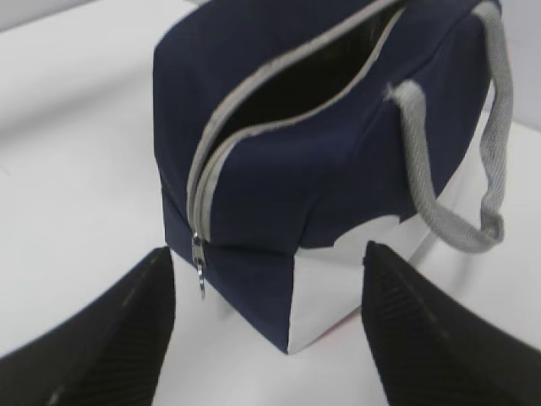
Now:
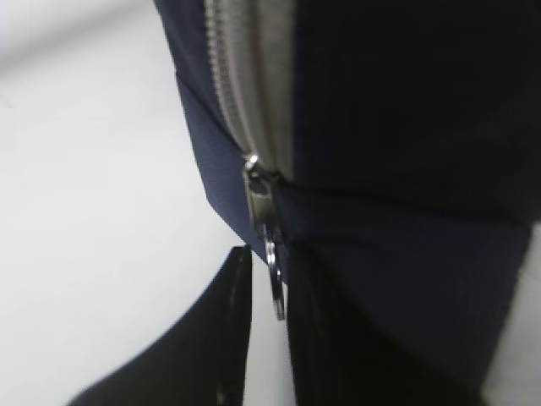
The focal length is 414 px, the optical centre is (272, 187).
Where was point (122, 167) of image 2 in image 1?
[104, 208]
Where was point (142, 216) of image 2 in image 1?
[123, 242]
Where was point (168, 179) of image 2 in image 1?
[139, 217]
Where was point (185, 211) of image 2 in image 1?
[152, 238]
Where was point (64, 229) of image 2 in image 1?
[68, 251]
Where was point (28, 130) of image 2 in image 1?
[26, 178]
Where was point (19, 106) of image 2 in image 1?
[14, 158]
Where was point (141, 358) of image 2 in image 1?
on the gripper
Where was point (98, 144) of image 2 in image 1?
[84, 191]
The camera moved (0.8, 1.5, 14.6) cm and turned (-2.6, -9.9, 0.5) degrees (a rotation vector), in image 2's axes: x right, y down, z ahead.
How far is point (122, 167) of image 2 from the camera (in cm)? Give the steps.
In image 1: (104, 208)
Lens distortion: small
With the camera's turn undone = (104, 208) rotated by (2.6, 9.9, -0.5) degrees = (183, 190)
Shift in x = 183 − 122 = 61 px
Pixels from centre = 183 − 272 = -89 px
Depth = (focal length × move right − pixels from centre × move ahead) ÷ shift = (414 × 0.8 − (-89) × 14.6) ÷ 61 = (331.2 − (-1299.4)) ÷ 61 = 1630.6 ÷ 61 = 26.7 cm
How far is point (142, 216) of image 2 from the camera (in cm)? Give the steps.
In image 1: (123, 242)
Lens distortion: small
With the camera's turn undone = (123, 242) rotated by (2.6, 9.9, -0.5) degrees = (201, 222)
Shift in x = 201 − 142 = 59 px
Pixels from centre = 201 − 272 = -71 px
Depth = (focal length × move right − pixels from centre × move ahead) ÷ shift = (414 × 0.8 − (-71) × 14.6) ÷ 59 = (331.2 − (-1036.6)) ÷ 59 = 1367.8 ÷ 59 = 23.2 cm
